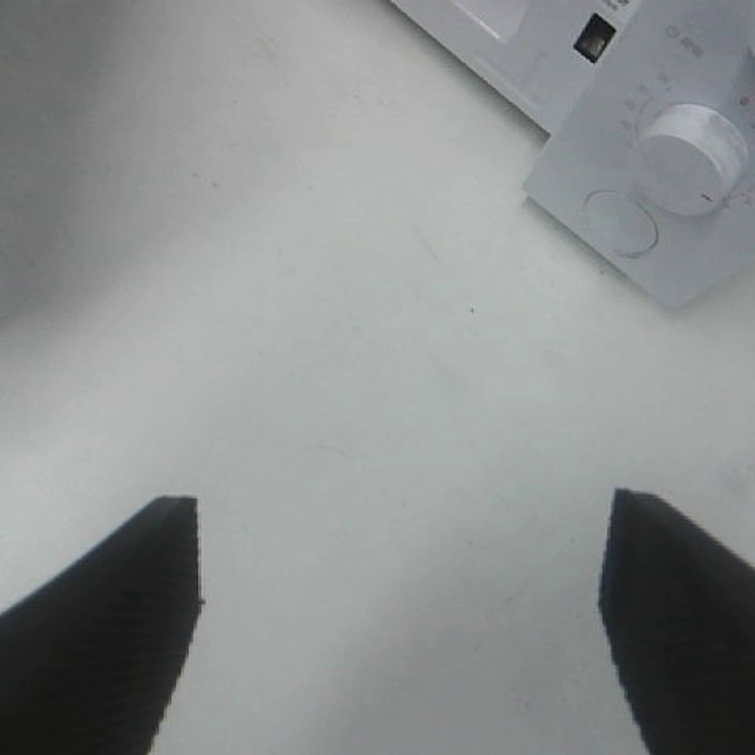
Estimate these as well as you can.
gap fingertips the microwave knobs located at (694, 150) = 209 mm
